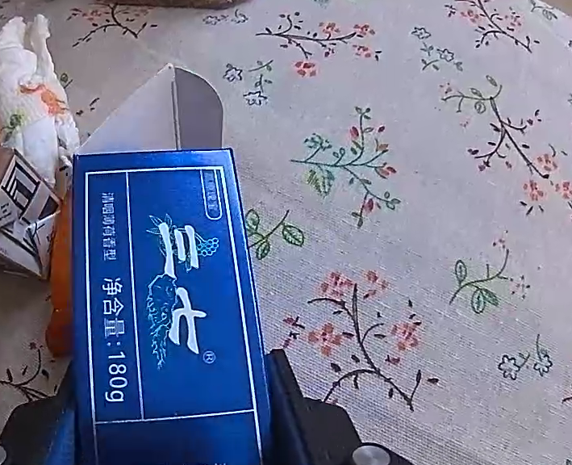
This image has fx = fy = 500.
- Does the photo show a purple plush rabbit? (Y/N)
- N
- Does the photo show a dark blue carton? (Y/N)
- Y
